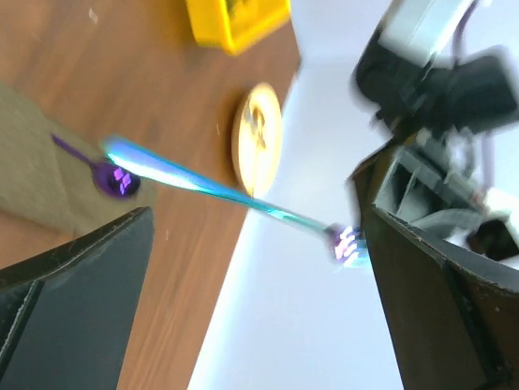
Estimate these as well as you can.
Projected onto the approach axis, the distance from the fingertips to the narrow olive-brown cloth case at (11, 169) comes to 3.7 in.
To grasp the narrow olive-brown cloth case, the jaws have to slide left.
